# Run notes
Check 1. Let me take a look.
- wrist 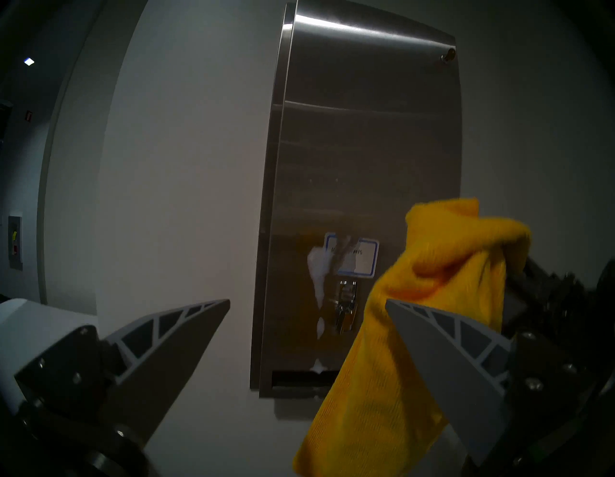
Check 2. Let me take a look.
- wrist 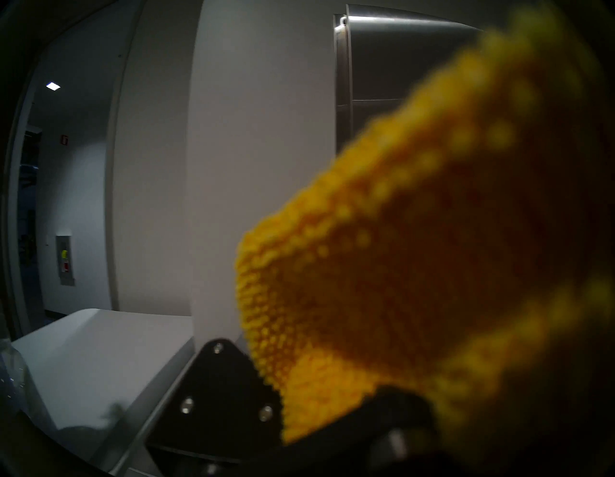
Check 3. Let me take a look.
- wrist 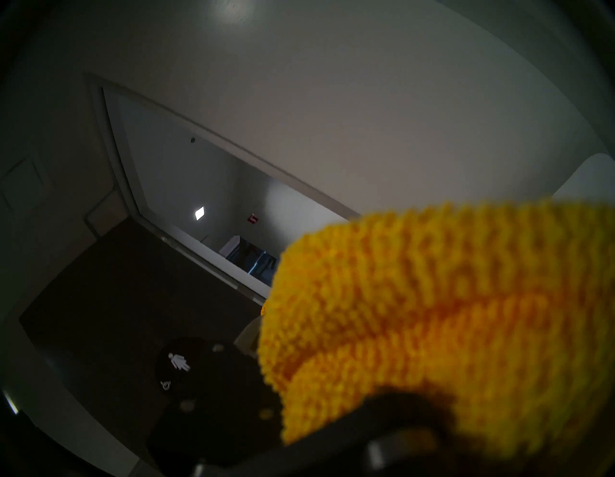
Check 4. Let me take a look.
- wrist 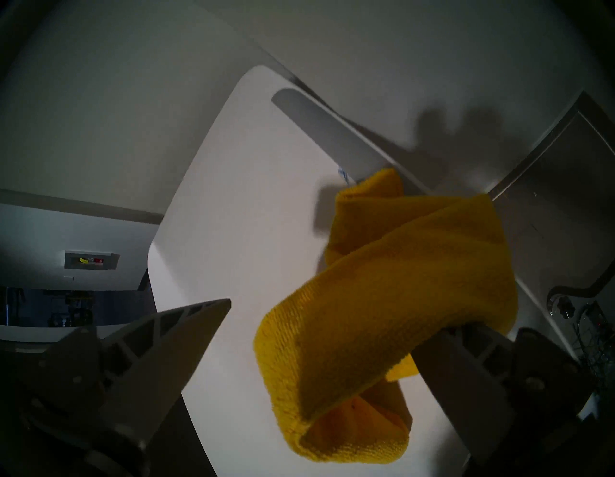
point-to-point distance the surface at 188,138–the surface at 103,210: 25.5 centimetres
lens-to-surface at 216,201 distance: 33.8 centimetres
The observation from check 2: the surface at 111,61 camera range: 151.8 centimetres
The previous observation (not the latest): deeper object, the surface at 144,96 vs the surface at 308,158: the surface at 144,96
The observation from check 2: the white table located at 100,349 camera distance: 42.1 centimetres
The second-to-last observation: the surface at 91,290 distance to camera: 101.4 centimetres
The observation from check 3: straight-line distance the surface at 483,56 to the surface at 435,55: 7.5 centimetres
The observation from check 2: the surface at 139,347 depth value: 45.5 centimetres
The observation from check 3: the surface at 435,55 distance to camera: 30.6 centimetres
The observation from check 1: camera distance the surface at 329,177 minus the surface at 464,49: -7.5 centimetres
